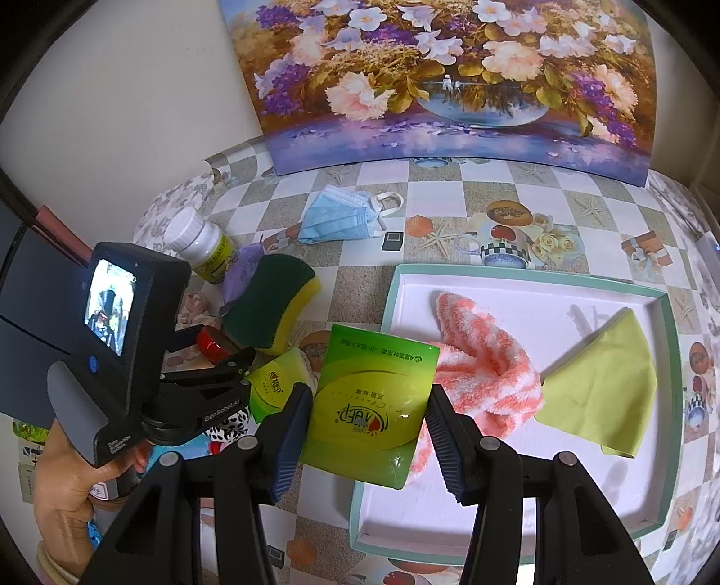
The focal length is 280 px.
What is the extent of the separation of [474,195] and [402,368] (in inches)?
10.14

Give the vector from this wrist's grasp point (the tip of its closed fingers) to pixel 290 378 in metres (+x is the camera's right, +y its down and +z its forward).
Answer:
(-0.063, 0.015, 0.091)

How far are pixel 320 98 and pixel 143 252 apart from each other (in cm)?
31.0

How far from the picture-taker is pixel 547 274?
197mm

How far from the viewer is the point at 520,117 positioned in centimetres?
23.6

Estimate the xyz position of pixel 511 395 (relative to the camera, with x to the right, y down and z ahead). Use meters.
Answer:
(0.093, 0.050, 0.153)

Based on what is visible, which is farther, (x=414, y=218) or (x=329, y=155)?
(x=329, y=155)

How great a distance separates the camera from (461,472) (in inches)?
2.63

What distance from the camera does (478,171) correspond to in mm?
290

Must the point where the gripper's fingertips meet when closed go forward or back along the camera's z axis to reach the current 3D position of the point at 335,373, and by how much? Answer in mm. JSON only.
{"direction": "back", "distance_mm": 20}

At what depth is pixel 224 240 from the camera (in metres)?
0.278

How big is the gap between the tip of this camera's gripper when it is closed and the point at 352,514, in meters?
0.108

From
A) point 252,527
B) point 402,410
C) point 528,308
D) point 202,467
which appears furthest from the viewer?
point 528,308

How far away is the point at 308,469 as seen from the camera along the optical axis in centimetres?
20.8

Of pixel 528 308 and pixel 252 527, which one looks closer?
pixel 252 527

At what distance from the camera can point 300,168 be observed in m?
0.367

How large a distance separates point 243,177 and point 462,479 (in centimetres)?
52.2

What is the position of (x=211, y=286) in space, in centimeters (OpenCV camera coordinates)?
(-20.2, -4.0, 32.4)

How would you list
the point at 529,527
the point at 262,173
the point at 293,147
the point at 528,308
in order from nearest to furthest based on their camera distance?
1. the point at 529,527
2. the point at 528,308
3. the point at 293,147
4. the point at 262,173

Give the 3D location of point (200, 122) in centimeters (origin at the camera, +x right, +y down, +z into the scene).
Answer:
(-33.5, -39.5, 38.2)

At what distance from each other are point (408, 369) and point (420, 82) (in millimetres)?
332

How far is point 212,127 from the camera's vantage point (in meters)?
0.396

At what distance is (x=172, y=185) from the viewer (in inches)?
20.81

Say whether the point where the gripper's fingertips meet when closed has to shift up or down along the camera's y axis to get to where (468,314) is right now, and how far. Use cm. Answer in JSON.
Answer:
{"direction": "up", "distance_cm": 3.8}

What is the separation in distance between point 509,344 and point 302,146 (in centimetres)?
36.5

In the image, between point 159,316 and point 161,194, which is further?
point 161,194

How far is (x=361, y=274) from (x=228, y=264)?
14.0 cm
